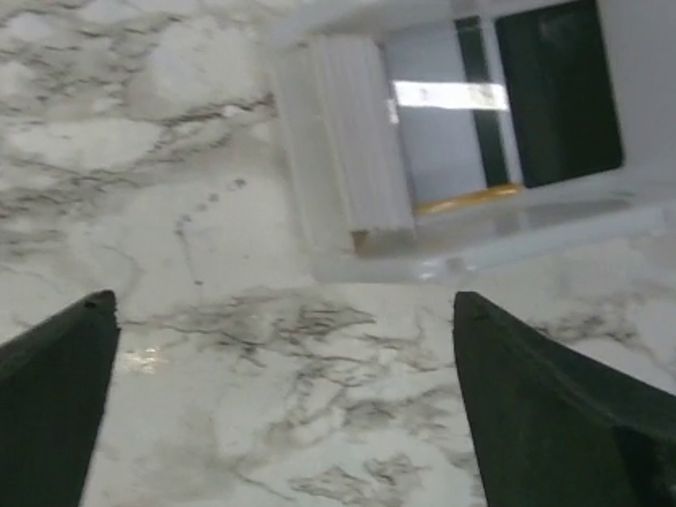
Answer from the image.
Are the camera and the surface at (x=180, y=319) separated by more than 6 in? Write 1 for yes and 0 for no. 1
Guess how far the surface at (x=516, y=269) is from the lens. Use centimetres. 34.2 cm
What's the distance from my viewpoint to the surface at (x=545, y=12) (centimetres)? 32.1 cm
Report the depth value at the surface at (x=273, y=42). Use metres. 0.281 m
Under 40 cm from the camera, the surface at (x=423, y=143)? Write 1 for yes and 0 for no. 1
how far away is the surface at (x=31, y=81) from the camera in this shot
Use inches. 12.0 in
